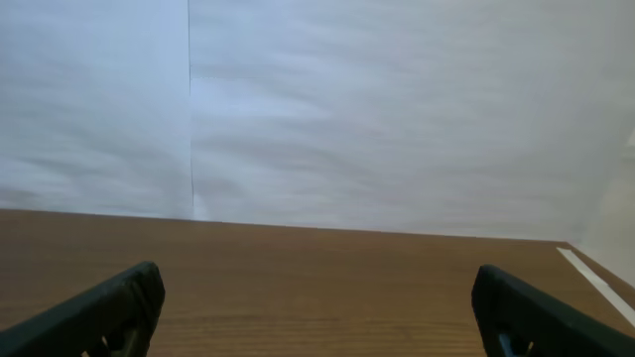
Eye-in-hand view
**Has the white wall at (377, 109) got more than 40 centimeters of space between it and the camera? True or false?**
True

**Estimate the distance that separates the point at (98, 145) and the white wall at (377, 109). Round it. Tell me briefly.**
Approximately 54 centimeters.

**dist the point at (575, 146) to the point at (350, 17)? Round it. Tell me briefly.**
It's about 50 centimeters.

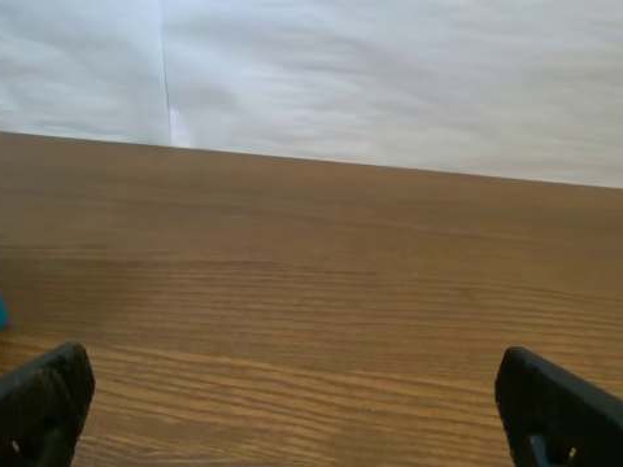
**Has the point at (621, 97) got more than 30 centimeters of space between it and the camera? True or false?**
True

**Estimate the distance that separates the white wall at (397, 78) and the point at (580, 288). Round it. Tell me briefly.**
Approximately 33 centimeters.

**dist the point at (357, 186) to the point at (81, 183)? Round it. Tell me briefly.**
It's about 35 centimeters.

